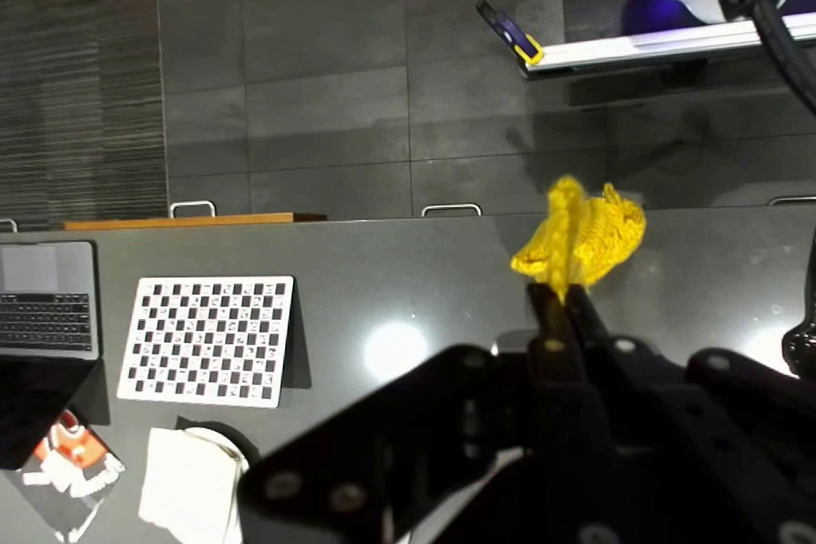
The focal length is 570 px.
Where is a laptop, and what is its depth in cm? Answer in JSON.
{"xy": [26, 375], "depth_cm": 105.5}
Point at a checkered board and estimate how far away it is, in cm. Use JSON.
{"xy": [205, 344], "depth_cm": 92.3}
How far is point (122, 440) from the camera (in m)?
1.033
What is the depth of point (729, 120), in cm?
157.3
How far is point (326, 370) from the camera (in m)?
0.903
